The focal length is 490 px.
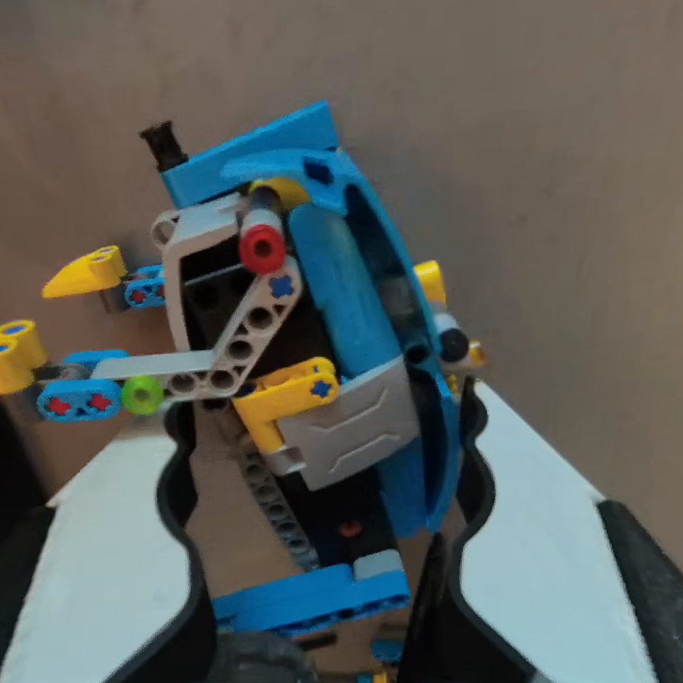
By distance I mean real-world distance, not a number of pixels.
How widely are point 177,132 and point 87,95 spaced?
0.03m

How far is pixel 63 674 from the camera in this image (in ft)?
0.18

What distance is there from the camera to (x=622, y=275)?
0.18 meters

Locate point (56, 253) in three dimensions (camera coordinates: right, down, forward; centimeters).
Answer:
(-9.3, -2.6, 16.6)

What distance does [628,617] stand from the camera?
0.209 ft

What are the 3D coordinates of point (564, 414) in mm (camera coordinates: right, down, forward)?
(89, 32, 196)

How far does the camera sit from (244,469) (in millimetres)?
129

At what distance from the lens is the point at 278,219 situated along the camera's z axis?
0.10 metres

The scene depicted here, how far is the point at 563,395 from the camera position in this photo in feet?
0.63

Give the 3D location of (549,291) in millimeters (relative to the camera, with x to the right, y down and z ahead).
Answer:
(71, -14, 177)

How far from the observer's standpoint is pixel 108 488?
88 millimetres

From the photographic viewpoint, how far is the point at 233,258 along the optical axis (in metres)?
0.11

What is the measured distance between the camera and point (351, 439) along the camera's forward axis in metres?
0.12
